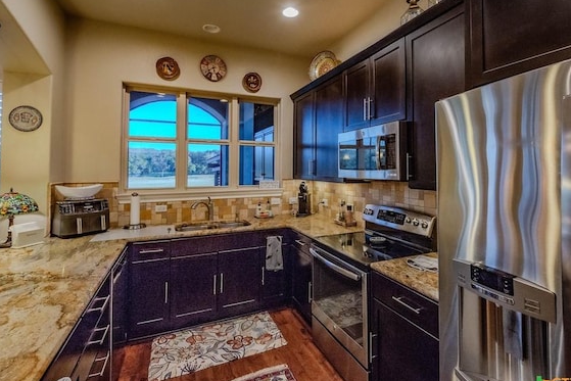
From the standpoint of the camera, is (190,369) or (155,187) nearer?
(190,369)

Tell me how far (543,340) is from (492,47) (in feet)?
3.27

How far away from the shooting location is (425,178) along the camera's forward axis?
174cm

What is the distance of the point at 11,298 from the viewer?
4.08 feet

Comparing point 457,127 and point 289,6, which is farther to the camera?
point 289,6

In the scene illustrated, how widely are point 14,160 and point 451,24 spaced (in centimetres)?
323

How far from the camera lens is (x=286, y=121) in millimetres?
3565

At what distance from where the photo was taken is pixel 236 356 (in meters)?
2.23

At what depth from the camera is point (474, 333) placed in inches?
38.9

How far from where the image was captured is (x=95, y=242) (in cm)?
224

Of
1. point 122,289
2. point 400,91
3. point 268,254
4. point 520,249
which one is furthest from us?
point 268,254

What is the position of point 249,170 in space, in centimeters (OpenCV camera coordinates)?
(-45, -26, 355)

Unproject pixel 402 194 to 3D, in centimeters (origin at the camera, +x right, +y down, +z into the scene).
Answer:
(98, 3, 229)

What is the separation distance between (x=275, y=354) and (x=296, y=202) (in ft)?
5.72

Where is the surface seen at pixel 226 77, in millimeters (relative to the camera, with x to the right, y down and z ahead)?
(-686, -1326, 3256)

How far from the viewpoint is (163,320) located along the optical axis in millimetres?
2515

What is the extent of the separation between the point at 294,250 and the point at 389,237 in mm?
970

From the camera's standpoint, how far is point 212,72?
10.5ft

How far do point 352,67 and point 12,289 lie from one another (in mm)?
2627

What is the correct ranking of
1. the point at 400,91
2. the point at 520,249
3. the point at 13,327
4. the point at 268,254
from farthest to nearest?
the point at 268,254
the point at 400,91
the point at 13,327
the point at 520,249

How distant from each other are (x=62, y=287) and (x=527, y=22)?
219 centimetres

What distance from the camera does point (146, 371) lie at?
2.10m
